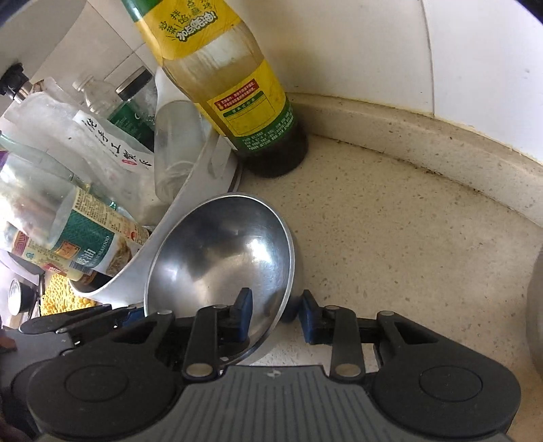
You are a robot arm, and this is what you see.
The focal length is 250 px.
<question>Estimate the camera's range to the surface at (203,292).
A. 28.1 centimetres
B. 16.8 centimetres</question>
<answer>B</answer>
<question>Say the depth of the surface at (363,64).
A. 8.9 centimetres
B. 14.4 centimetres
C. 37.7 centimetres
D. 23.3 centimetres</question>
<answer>B</answer>
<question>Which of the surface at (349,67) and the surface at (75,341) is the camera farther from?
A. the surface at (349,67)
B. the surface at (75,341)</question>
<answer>A</answer>
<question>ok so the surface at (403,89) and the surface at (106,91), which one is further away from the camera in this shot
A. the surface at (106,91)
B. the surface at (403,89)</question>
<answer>A</answer>
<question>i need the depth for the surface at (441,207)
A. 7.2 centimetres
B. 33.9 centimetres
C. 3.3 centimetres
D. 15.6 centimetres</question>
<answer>D</answer>
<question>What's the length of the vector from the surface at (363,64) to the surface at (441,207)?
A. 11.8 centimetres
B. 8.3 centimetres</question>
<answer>A</answer>
